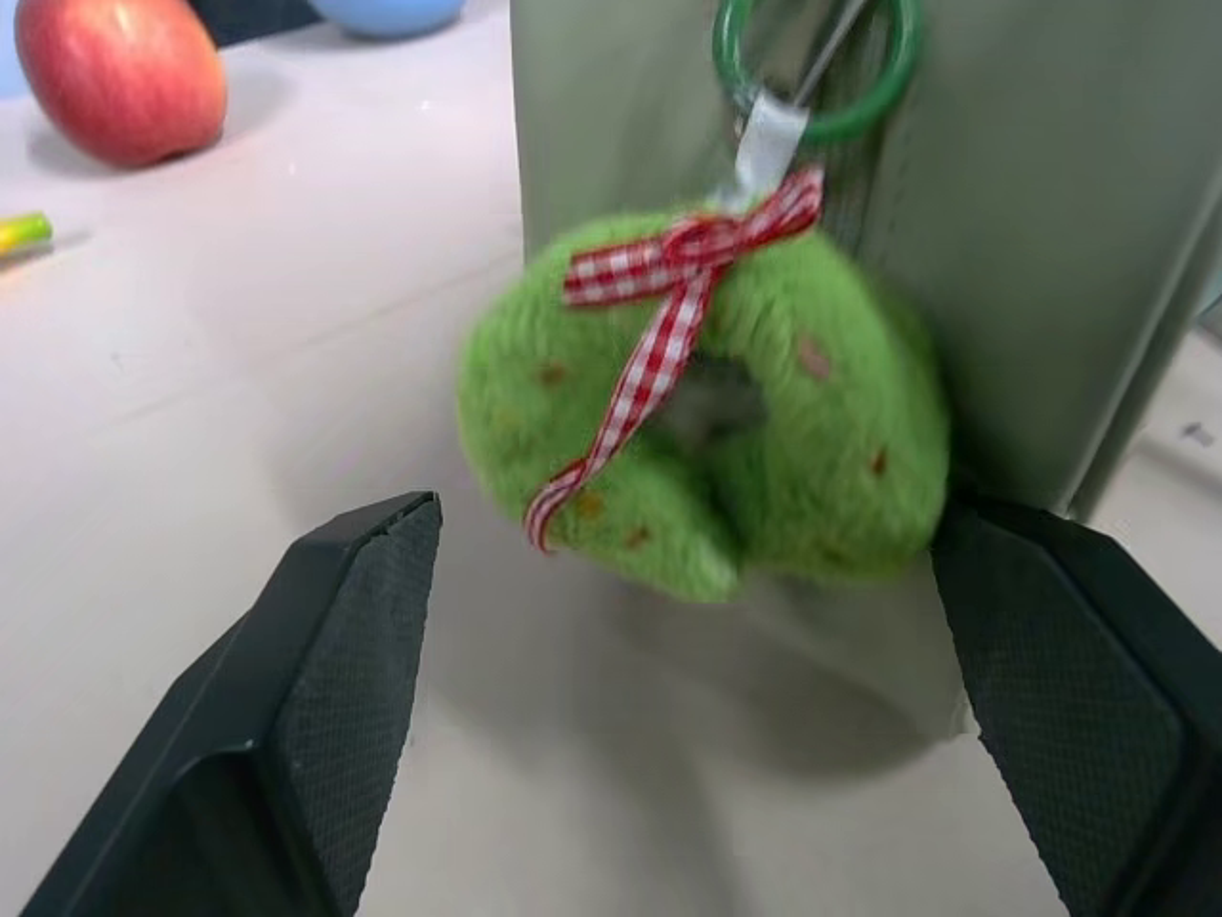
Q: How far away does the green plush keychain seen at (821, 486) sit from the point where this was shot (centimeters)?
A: 8.6cm.
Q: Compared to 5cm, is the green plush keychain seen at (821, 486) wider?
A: Yes.
